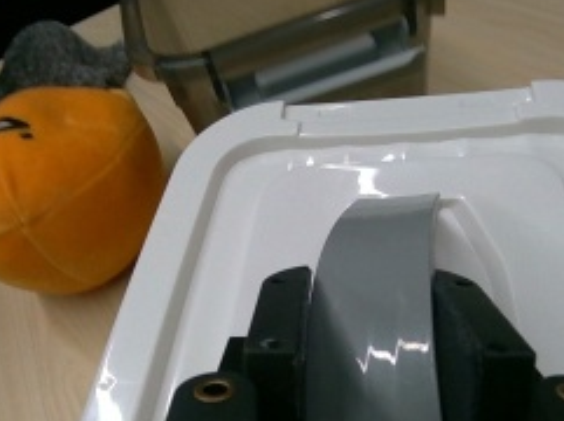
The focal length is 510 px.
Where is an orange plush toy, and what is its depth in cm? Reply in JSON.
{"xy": [52, 192], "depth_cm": 25.4}
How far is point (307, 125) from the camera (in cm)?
19.7
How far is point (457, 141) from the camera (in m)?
0.186
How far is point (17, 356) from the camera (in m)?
0.306
